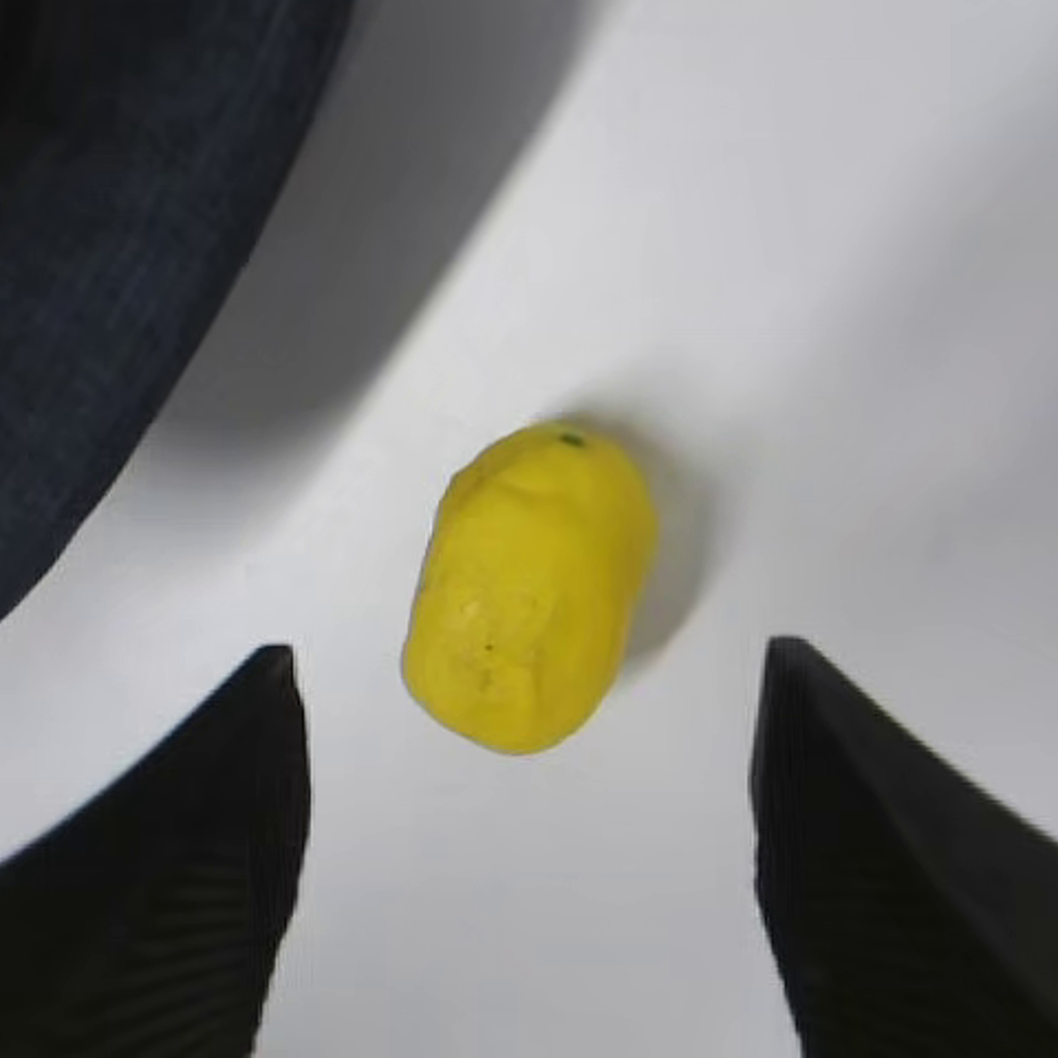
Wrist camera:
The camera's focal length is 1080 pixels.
the lemon width, estimated (cm) = 3.8
longest extent of the lemon (cm) = 5.9
depth at the lemon (cm) = 18.2
